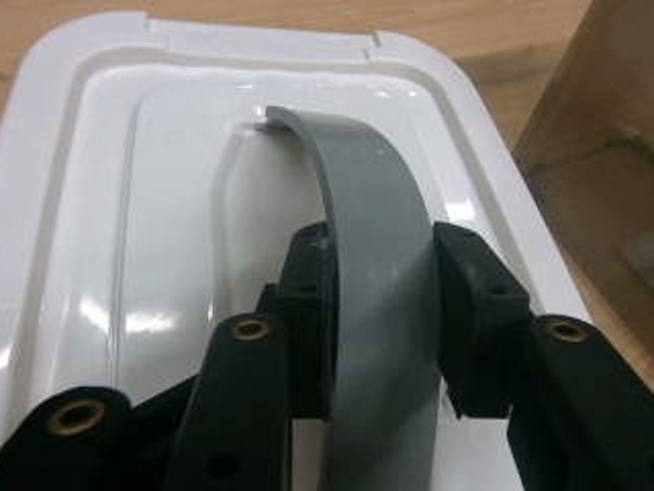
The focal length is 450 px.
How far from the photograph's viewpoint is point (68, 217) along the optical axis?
13.0cm

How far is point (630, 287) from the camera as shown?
204 mm

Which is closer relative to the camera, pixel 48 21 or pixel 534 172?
pixel 534 172

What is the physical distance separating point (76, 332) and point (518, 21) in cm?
38.0

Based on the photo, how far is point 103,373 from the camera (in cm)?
10.5

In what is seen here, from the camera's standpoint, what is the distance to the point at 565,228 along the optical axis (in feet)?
0.752

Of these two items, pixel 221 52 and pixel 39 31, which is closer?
pixel 221 52

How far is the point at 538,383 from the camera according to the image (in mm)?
62

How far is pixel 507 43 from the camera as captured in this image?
33.0cm

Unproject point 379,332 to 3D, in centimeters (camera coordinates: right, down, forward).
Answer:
(1.0, 1.6, 8.2)

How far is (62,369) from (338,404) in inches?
2.63

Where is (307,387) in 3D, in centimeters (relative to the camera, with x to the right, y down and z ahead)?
(-0.3, 2.5, 7.7)

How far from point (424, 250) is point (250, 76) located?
0.127 metres

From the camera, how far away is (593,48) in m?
0.185

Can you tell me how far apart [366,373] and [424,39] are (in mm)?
298

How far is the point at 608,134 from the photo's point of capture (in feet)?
0.627

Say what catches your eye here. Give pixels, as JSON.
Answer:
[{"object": "handle", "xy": [358, 193]}, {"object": "lid", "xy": [92, 205]}]
